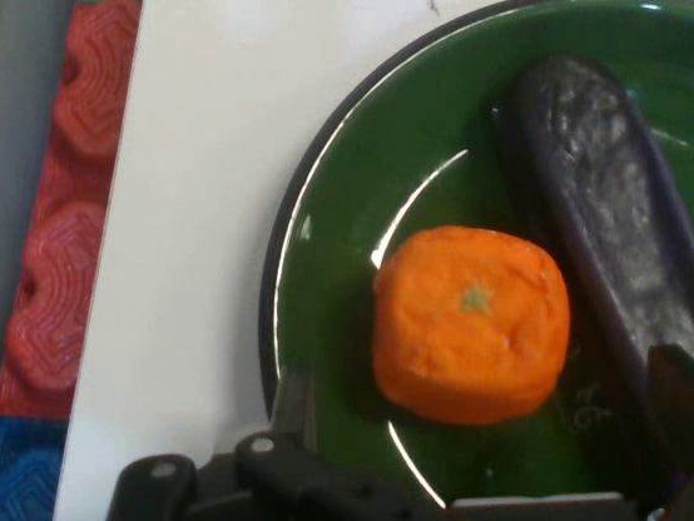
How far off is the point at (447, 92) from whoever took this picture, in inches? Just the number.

10.4

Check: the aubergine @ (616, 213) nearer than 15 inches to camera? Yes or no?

yes

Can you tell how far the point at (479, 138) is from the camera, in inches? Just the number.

10.6

